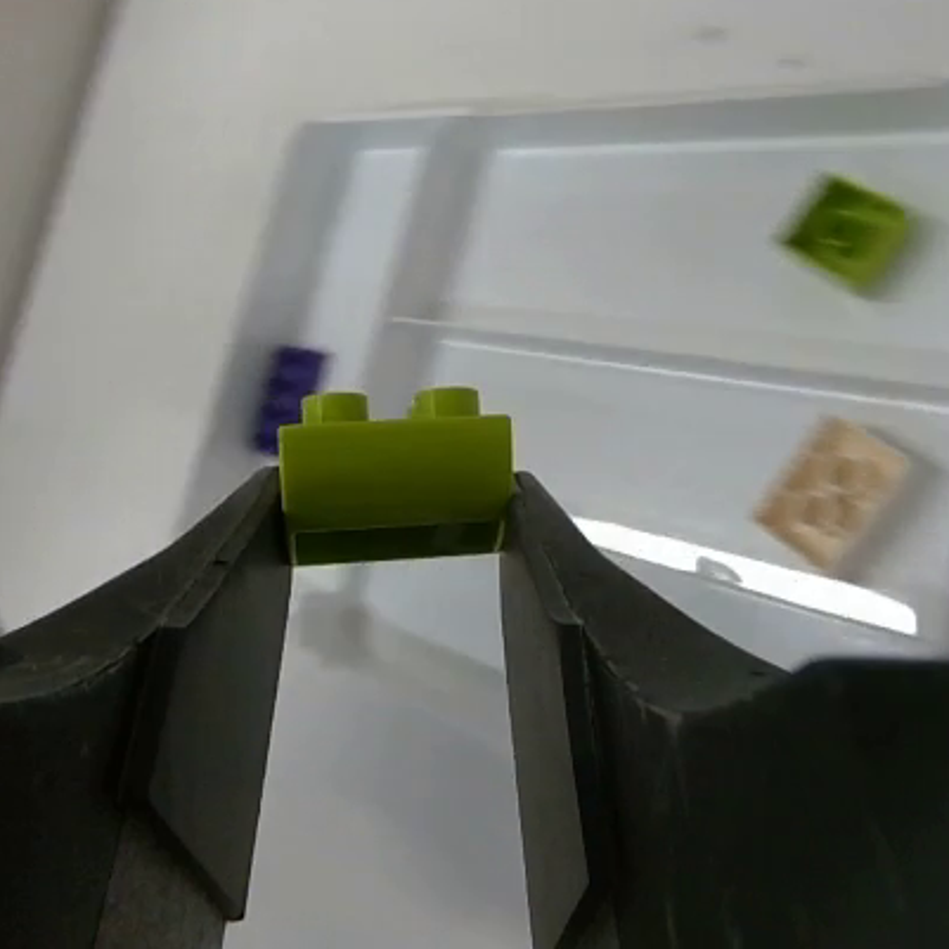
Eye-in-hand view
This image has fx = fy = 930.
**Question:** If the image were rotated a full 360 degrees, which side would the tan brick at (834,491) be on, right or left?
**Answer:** Right

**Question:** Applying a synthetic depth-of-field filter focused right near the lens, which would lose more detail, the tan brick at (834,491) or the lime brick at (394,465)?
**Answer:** The tan brick

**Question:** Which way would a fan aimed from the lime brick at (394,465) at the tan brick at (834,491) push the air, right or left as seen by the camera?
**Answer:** Right

